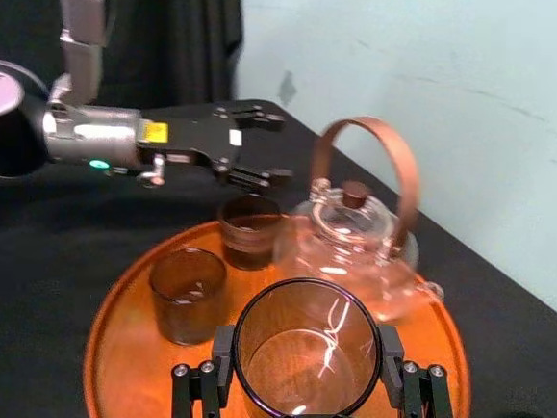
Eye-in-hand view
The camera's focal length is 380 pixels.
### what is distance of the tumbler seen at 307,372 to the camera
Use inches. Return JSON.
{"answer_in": 7.6}

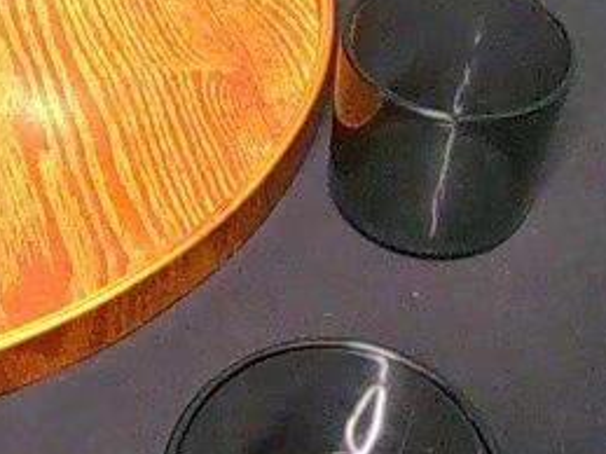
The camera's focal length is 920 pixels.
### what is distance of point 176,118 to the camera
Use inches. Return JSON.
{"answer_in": 12.3}

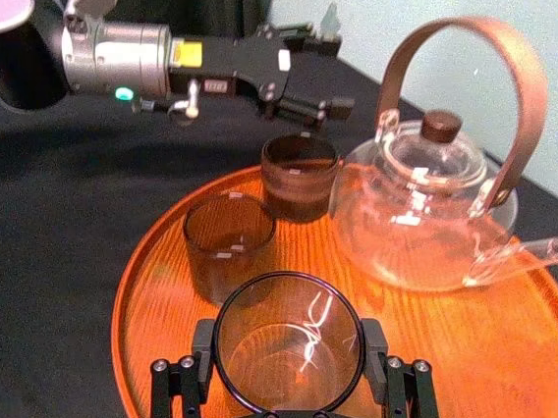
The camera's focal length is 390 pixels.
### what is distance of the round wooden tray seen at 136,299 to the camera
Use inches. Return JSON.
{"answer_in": 11.6}

